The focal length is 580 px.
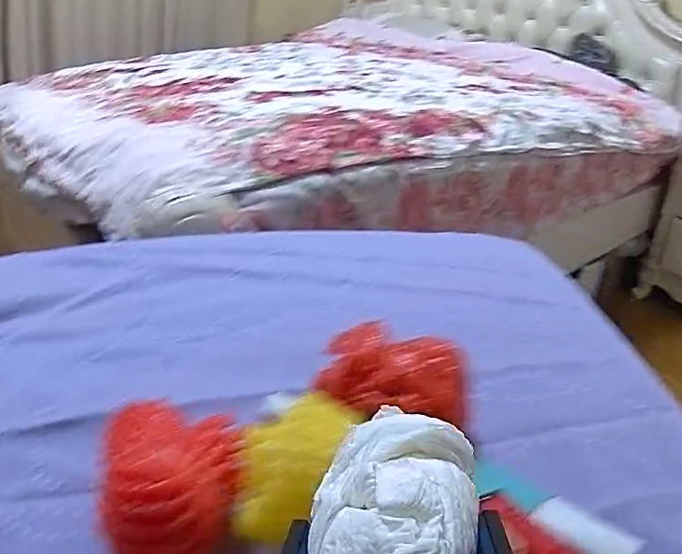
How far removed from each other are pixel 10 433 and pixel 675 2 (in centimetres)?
236.9

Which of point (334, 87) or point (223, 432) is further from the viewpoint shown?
point (334, 87)

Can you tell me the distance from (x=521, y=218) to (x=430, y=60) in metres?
1.117

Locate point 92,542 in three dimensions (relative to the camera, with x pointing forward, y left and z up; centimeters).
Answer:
(19.9, 10.4, -10.2)

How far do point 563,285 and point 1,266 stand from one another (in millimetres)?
455

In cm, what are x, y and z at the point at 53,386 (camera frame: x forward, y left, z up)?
(28.7, 16.1, -5.3)

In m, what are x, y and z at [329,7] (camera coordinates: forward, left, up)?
(3.052, 0.093, 1.567)

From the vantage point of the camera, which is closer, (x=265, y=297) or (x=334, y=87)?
(x=265, y=297)

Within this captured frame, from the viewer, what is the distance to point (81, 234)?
27.30 inches

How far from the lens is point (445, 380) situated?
0.244 metres

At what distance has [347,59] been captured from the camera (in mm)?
1846

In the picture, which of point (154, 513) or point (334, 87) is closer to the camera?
point (154, 513)

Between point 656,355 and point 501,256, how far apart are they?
4.282 feet

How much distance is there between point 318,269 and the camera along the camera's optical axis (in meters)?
0.415

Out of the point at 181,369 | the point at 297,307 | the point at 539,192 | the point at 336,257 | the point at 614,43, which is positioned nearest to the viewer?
the point at 181,369

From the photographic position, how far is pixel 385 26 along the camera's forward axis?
7.726 feet

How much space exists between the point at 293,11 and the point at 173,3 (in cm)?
79.0

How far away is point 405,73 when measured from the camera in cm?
155.4

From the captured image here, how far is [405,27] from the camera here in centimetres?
235.7

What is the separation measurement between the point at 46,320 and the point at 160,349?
0.324 feet

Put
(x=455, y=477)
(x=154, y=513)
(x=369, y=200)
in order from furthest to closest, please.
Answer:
(x=369, y=200)
(x=154, y=513)
(x=455, y=477)

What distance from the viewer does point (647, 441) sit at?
259mm

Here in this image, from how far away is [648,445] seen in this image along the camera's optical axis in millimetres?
256
